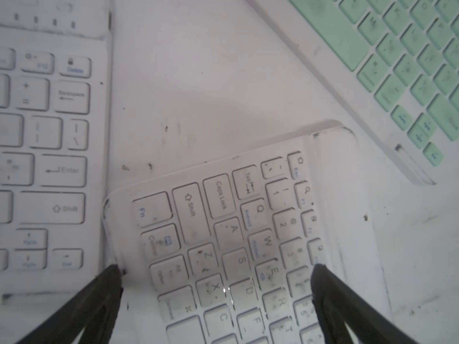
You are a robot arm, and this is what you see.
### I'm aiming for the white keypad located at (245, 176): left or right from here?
right

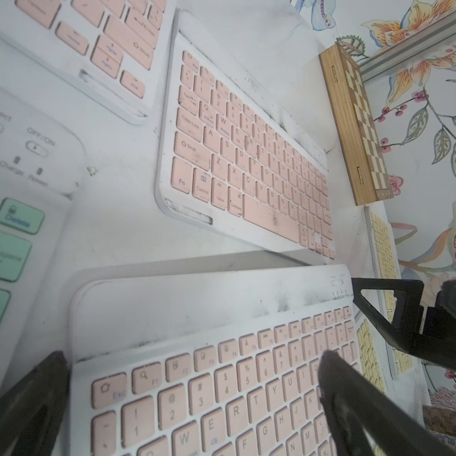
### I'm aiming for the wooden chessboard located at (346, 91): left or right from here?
right

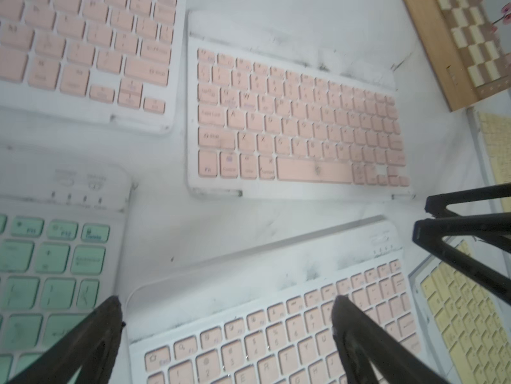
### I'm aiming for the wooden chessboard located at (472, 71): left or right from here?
right

